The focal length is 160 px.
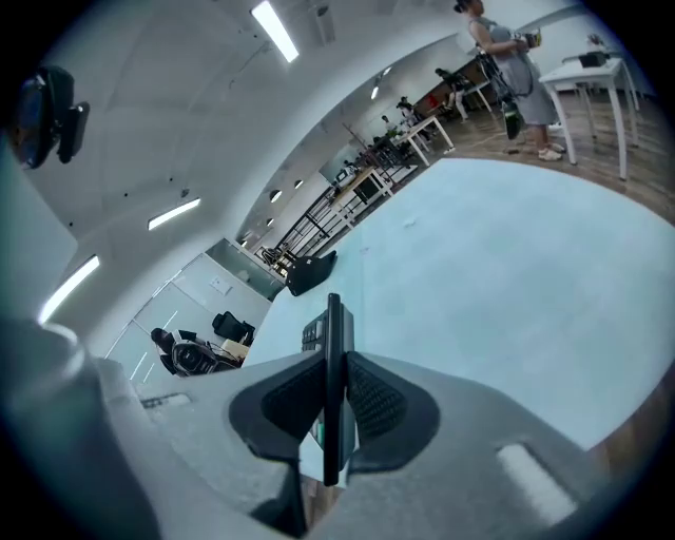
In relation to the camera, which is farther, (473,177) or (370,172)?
(370,172)

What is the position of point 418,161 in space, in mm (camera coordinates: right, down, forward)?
(1830, -2568, 3117)

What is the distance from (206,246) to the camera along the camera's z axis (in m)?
3.258

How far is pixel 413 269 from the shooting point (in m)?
0.276

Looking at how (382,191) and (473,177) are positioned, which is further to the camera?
(382,191)

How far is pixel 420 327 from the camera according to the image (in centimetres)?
19.6

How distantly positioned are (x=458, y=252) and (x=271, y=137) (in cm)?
413.6

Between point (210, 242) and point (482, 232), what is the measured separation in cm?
483.3

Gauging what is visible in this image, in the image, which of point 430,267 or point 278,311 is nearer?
point 430,267

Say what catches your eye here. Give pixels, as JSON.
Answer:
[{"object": "calculator", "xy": [312, 335]}]

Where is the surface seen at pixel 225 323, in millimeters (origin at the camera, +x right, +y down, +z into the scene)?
(-2171, 991, 2547)

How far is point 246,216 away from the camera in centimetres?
376.0

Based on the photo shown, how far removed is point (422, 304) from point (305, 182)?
20.545 ft

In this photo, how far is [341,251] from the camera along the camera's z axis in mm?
624

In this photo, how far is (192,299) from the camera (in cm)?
248.6

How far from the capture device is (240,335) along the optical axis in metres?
2.656

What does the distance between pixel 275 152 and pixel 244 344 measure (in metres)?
3.949

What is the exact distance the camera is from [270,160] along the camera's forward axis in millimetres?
2988
